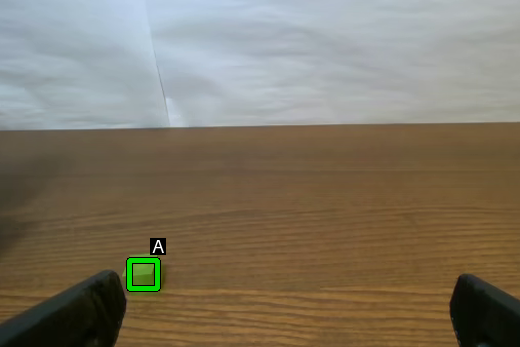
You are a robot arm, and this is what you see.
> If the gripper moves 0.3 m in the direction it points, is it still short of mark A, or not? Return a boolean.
false
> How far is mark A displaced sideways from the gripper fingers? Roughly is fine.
left: 0.13 m
